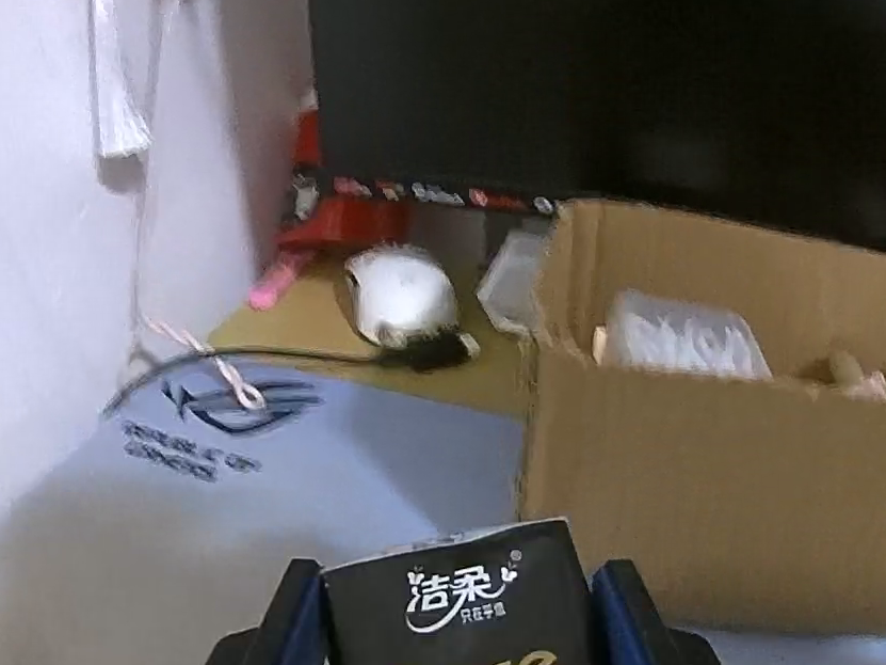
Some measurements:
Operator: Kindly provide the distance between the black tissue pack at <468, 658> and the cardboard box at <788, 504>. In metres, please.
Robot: It's about 0.124 m.
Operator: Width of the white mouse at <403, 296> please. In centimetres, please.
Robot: About 6.1 cm.
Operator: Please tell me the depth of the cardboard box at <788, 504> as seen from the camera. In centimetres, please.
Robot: Somewhere near 17.8 cm.
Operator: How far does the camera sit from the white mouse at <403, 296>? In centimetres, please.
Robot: It's roughly 38.5 cm from the lens.
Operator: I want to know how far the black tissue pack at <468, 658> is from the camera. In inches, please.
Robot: 3.9 in, roughly.
